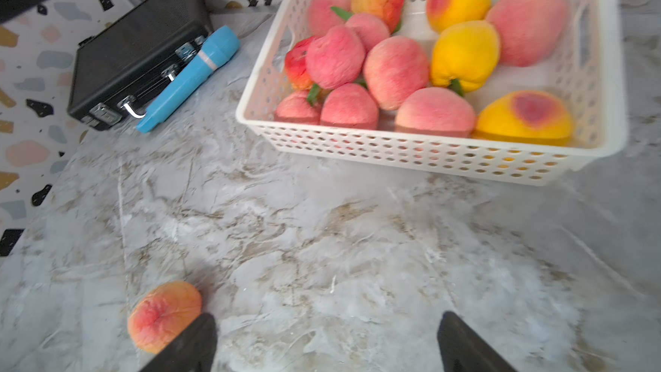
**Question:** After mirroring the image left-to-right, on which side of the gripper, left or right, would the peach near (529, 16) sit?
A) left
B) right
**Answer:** A

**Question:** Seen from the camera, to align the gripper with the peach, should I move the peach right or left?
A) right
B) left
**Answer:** B

